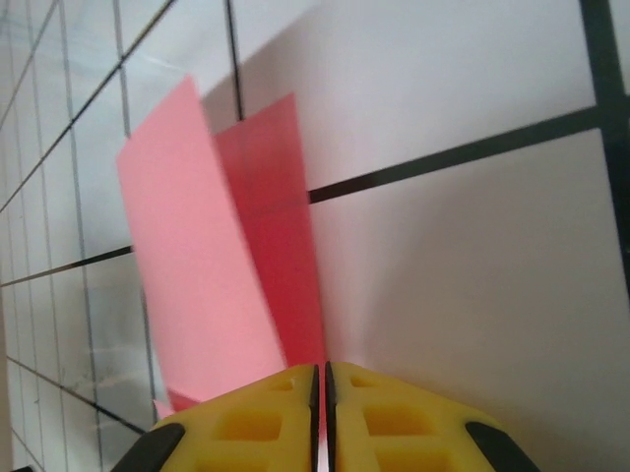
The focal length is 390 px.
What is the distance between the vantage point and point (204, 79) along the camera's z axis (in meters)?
0.150

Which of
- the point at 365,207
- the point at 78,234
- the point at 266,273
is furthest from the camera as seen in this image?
the point at 78,234

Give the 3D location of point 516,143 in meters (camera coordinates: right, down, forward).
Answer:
(0.039, -0.019, 0.074)

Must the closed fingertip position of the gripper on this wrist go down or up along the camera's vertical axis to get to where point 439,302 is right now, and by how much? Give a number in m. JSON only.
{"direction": "up", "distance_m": 0.021}

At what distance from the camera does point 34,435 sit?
426mm

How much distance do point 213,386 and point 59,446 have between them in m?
0.308

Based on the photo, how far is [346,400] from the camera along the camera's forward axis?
0.231 ft

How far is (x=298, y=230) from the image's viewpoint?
0.114 m

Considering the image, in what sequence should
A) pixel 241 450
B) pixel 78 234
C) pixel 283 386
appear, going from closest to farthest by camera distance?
pixel 241 450 < pixel 283 386 < pixel 78 234

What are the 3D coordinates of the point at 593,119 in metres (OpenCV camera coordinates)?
(0.047, -0.021, 0.065)

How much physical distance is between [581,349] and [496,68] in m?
0.055

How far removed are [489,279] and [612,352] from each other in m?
0.023

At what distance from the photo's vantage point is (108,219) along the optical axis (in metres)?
0.231

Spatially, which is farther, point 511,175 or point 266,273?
point 266,273

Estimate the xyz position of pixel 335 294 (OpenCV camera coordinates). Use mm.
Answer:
(6, 15, 108)

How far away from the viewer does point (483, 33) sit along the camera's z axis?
77mm

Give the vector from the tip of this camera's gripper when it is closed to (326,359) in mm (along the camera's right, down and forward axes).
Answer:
(1, -1, 16)

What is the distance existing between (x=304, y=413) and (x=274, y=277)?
6.0 cm

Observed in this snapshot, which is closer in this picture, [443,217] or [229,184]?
[443,217]

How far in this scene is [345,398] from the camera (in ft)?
0.232

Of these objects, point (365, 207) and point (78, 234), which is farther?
point (78, 234)

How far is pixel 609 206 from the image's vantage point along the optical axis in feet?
0.211

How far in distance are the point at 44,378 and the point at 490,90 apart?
0.459 m

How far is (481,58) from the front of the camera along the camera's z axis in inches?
3.06

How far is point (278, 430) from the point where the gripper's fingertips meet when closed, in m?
0.024

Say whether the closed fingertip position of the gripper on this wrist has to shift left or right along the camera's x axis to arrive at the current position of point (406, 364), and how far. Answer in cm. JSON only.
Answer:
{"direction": "right", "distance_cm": 2.0}

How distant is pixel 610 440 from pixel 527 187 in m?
0.046
